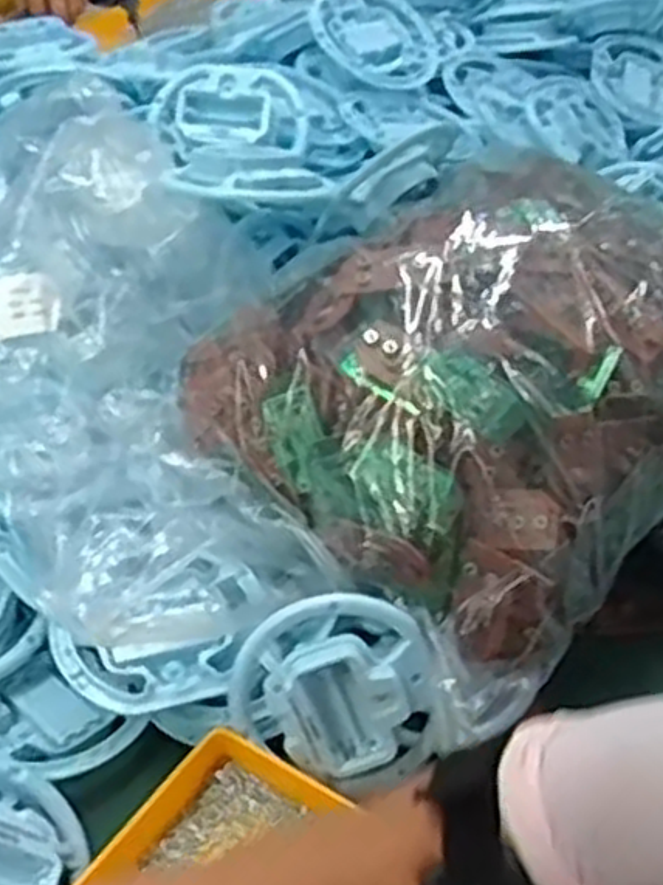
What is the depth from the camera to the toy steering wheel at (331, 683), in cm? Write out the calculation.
Edges: (228, 696), (434, 696)
Physical size across the view ≈ 10.0 cm
Size in pixels = 434 − 228 = 206 px
Focal length ≈ 1020 px
Distance = focal length × physical size ÷ size in pixels = 1020 × 10.0 ÷ 206 = 49.5 cm
